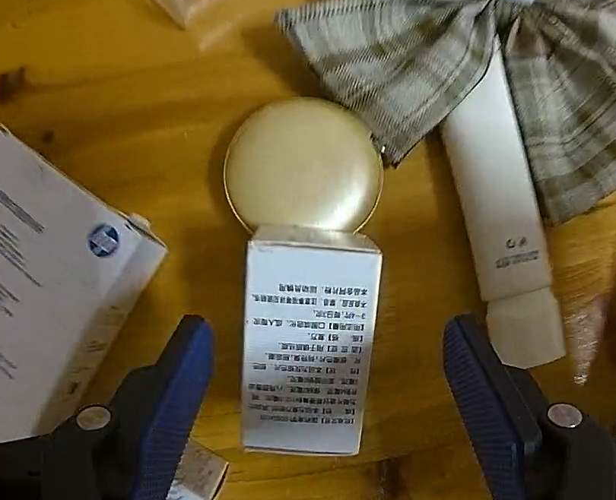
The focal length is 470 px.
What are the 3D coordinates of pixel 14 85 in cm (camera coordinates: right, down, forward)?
(-14.5, -7.7, 18.8)

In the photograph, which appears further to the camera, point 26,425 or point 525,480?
point 26,425

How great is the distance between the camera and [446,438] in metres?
0.187

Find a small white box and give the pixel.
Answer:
[308, 344]

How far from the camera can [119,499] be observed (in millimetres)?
65

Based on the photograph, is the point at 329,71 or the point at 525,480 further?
the point at 329,71

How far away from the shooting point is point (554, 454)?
0.070m

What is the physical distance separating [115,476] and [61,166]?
15.7 centimetres

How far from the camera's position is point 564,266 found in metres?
0.205

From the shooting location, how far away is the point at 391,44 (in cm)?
18.4

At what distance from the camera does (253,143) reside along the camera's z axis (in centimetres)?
17.4

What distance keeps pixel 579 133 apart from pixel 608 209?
49 millimetres

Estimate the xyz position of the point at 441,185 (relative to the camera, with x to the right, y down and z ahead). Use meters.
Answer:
(0.057, -0.027, 0.196)

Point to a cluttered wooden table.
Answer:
[80, 93]

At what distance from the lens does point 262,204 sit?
17.1 cm

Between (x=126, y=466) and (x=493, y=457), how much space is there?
6.7 centimetres

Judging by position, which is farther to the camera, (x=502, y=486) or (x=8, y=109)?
(x=8, y=109)

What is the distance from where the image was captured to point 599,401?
0.635 ft

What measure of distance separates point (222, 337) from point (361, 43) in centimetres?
13.2
